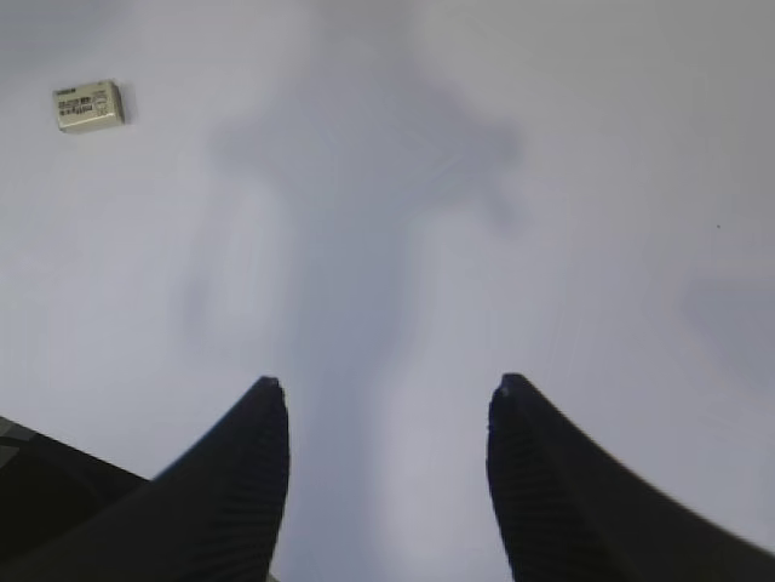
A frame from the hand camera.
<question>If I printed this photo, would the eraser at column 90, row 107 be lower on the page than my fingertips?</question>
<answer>No.</answer>
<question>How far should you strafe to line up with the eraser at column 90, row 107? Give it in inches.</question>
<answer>The left-right offset of the eraser at column 90, row 107 with respect to the end effector is 6.1 inches to the left.</answer>
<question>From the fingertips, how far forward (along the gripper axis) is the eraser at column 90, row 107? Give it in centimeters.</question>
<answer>The approach depth from the fingertips to the eraser at column 90, row 107 is about 23.9 centimeters.</answer>
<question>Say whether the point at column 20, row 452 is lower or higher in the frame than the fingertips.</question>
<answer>In the frame, the point at column 20, row 452 appears lower than the fingertips.</answer>
